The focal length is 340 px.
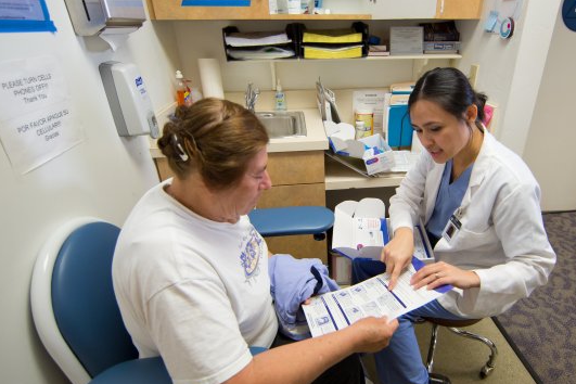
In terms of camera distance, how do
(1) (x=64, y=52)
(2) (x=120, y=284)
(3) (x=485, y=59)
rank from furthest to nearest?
(3) (x=485, y=59), (1) (x=64, y=52), (2) (x=120, y=284)

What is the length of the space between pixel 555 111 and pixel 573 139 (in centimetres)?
29

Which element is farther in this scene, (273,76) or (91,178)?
(273,76)

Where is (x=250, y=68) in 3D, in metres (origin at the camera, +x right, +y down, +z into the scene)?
(-0.21, -0.75, 2.15)

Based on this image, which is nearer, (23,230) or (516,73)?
(23,230)

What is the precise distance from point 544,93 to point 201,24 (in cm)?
225

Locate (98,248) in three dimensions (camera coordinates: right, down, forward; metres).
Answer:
(-0.48, 0.15, 0.97)

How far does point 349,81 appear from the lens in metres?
2.17

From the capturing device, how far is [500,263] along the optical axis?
1055 mm

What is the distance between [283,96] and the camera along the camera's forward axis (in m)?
2.13

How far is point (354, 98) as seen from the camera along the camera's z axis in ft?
7.08

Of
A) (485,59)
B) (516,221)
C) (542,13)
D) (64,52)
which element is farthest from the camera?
(485,59)

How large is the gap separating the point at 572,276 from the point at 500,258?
4.39 feet

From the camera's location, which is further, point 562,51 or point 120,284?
point 562,51

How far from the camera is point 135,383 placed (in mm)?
742

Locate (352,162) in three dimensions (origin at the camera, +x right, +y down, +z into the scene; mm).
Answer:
(354, -157, 1764)

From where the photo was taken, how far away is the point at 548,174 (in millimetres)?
2323

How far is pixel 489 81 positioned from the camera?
5.20ft

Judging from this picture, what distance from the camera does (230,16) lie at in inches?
66.4

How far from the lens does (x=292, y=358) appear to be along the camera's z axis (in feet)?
2.39

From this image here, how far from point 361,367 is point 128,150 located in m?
1.13

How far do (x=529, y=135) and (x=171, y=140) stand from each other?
2507 millimetres

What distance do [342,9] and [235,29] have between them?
64cm
